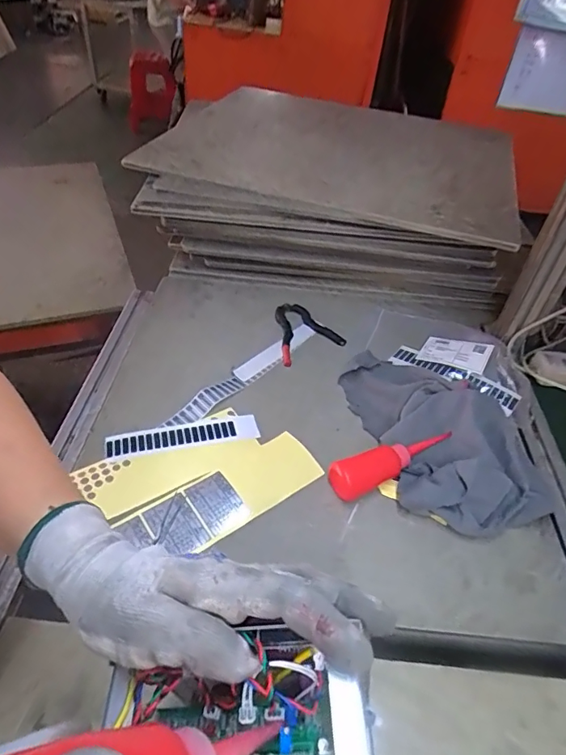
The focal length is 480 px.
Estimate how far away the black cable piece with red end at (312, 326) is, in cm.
82.7
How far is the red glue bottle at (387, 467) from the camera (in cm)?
61.7
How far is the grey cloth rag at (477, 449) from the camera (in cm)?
66.4
